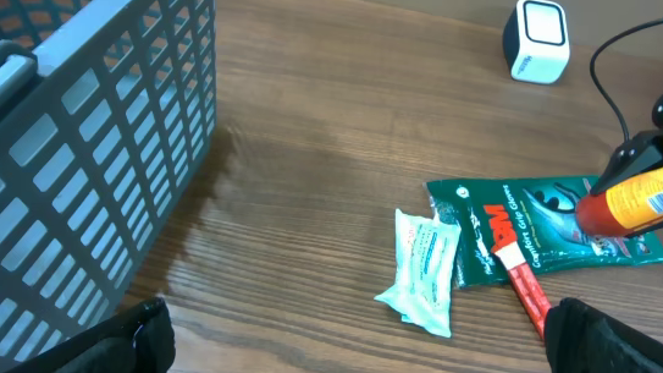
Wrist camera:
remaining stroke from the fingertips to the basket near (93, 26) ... 12.9 centimetres
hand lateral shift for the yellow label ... 29.6 centimetres to the right
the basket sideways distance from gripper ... 12.9 centimetres to the left
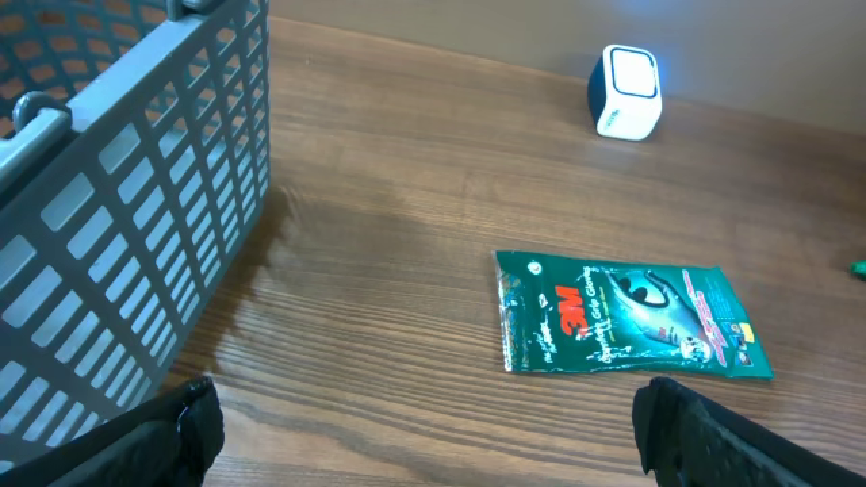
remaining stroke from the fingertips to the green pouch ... 31.3 centimetres
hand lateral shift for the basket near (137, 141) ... 16.1 centimetres to the left
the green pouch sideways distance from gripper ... 17.6 centimetres to the right
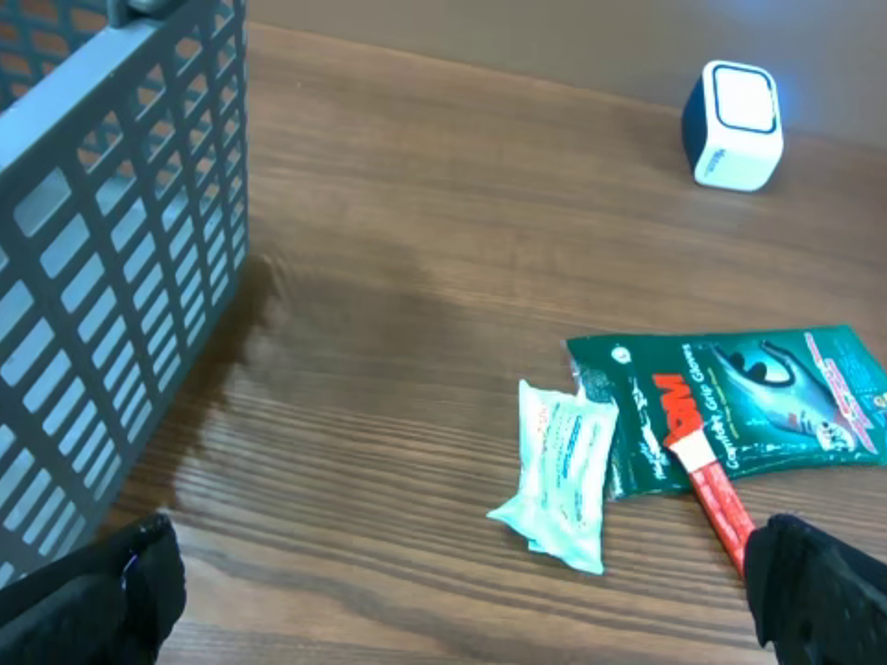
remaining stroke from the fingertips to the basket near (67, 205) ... 15.4 centimetres
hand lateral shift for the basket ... 15.4 centimetres to the left
